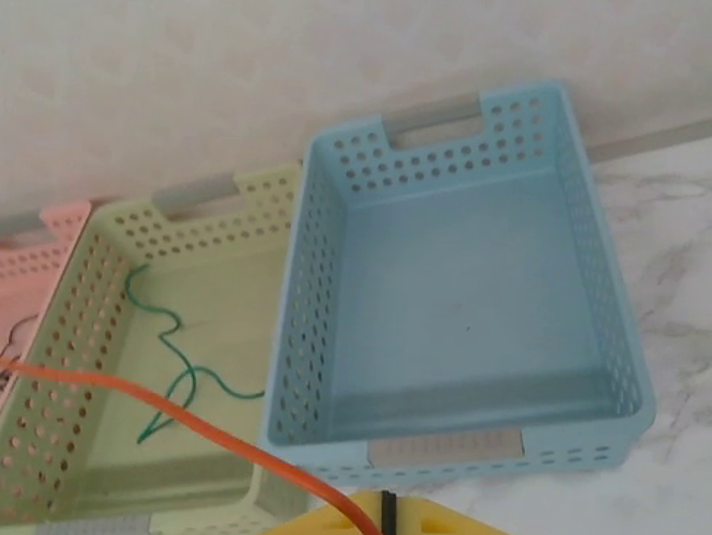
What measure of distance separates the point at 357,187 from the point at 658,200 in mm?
249

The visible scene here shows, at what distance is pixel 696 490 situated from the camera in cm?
30.7

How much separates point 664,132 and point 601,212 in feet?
0.65

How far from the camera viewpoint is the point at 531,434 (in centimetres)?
27.5

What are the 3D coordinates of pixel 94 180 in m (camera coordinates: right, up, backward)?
(-0.245, 0.081, -0.557)

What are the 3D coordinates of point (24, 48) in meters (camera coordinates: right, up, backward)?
(-0.249, 0.164, -0.454)

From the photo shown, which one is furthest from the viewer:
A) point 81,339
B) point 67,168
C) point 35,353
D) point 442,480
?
point 67,168

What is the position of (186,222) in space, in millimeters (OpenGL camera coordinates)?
(-153, 40, -534)

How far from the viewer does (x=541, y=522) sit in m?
0.32

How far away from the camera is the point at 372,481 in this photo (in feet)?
1.17

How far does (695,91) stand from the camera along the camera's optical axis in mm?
477

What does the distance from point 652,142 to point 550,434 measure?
12.82 inches

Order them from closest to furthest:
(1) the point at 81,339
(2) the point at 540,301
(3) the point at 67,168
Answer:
(2) the point at 540,301 < (1) the point at 81,339 < (3) the point at 67,168

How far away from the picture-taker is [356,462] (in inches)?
11.79

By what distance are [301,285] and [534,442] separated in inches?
7.80

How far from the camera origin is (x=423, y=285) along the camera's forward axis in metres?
0.46

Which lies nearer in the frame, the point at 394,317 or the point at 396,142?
the point at 394,317

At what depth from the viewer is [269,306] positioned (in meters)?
0.50

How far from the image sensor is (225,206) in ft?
1.71

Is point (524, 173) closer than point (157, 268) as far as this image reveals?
Yes

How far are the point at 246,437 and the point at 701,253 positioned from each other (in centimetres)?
35.7

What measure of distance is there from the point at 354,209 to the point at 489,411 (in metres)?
0.23
